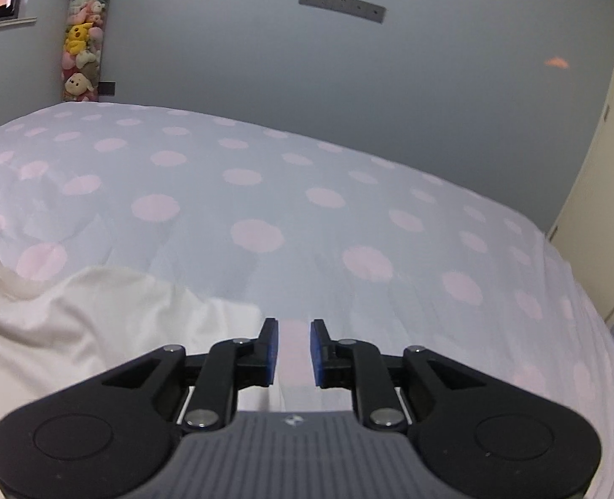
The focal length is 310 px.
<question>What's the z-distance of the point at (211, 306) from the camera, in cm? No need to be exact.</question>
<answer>roughly 30 cm</answer>
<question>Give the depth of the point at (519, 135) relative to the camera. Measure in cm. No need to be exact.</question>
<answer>roughly 149 cm</answer>
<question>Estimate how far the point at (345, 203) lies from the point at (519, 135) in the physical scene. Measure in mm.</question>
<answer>roughly 1658 mm</answer>
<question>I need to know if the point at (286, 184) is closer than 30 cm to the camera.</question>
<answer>no</answer>
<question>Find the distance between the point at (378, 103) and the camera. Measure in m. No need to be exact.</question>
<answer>roughly 1.53 m</answer>
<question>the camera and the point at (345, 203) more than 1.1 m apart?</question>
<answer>no</answer>
